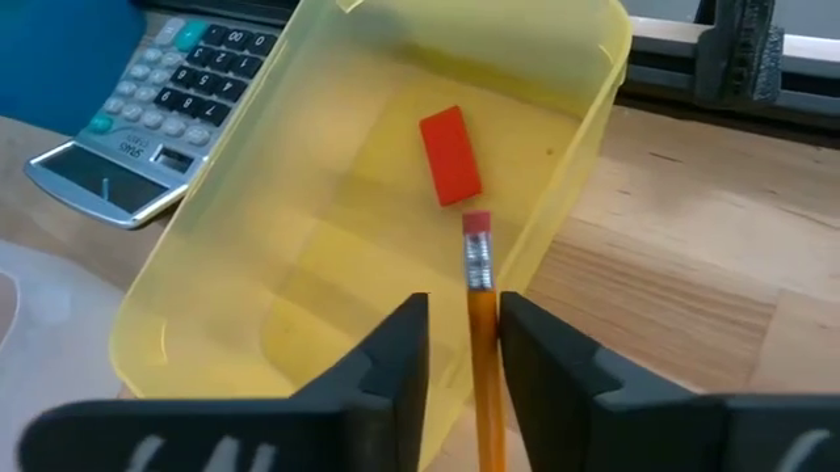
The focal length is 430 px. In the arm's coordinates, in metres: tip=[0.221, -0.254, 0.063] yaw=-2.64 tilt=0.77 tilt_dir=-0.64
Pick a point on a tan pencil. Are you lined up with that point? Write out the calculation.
Tan pencil: pixel (482, 329)
Spot straight below the gripper: (469, 308)
Gap right in the picture: about 0.005 m
Gap up in the picture: about -0.006 m
Picture right, in the arm's axes = (cos(yaw), sin(yaw)) = (cos(-2.64), sin(-2.64)) = (-0.877, -0.481)
Picture up, in the arm's axes = (-sin(yaw), cos(yaw)) = (0.481, -0.877)
Move = gap right * picture right + gap up * picture up = 0.005 * (-0.877, -0.481) + (-0.006) * (0.481, -0.877) = (-0.007, 0.003) m
New position = tip + move = (0.221, -0.254) + (-0.007, 0.003) = (0.214, -0.251) m
Length of the move = sqrt((-0.007)^2 + 0.003^2) = 0.008 m
Lined up (within 0.02 m)? 0.008 < 0.02, so yes
